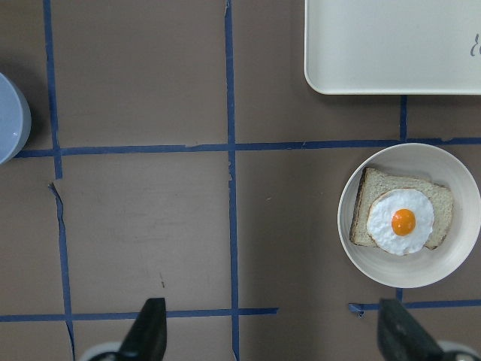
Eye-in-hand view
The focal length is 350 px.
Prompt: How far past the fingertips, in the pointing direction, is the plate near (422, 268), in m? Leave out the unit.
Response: 0.324

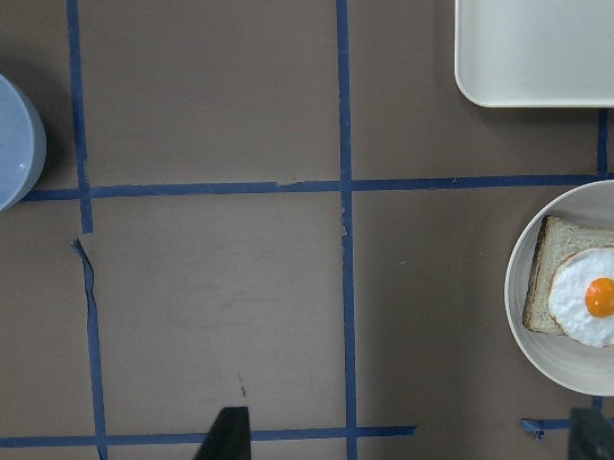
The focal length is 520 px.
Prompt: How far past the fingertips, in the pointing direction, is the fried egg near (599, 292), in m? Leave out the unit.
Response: 0.308

